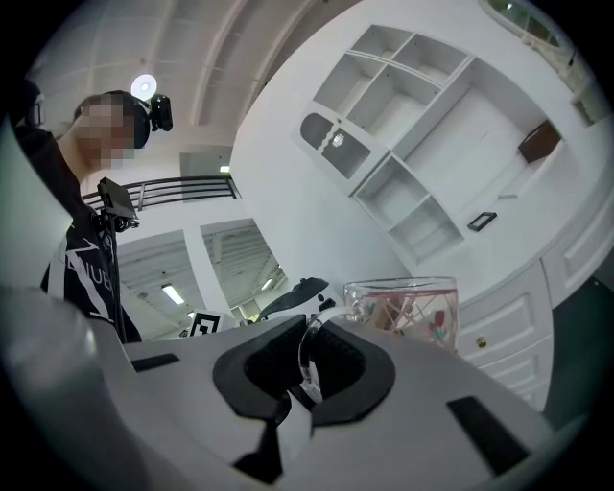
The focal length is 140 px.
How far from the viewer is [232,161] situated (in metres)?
2.35

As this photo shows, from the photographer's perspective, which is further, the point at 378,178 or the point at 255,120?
the point at 255,120

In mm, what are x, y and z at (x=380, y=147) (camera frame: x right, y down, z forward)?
(330, -448, 549)

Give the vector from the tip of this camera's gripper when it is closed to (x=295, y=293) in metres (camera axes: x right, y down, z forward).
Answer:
(-0.082, 0.277, 0.832)

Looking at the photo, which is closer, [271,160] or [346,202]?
[346,202]

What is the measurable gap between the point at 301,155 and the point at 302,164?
0.09m

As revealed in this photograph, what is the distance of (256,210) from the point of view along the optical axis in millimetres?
2021

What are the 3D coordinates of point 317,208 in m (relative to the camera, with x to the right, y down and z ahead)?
(0.077, -0.319, 1.247)

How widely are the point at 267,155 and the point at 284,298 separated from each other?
1621 millimetres

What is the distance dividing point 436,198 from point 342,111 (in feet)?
2.73

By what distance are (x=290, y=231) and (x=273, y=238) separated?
0.37m

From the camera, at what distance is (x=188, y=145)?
8.952 feet

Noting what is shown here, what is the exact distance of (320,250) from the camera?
4.367 feet

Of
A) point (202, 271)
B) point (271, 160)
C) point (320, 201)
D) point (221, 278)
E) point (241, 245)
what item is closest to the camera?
point (320, 201)

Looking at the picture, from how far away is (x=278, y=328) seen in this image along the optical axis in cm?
8.3

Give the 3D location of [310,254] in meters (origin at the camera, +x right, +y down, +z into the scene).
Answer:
(0.021, 0.099, 1.442)

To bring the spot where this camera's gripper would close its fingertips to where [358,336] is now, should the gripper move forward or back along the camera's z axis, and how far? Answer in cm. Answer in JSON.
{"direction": "back", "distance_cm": 3.5}

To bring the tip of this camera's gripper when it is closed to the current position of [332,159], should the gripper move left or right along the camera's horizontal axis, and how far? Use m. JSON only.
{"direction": "right", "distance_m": 0.142}

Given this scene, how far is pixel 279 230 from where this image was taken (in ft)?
5.66

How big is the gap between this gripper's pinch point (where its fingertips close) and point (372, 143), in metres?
0.77

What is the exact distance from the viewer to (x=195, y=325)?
0.550 ft

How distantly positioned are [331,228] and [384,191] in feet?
1.67

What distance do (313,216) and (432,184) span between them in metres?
0.93

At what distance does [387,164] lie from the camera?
23.30 inches

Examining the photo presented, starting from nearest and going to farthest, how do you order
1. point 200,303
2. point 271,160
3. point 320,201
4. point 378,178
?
point 378,178 → point 320,201 → point 271,160 → point 200,303

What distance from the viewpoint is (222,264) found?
2.91m

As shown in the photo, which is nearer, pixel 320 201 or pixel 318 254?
pixel 320 201
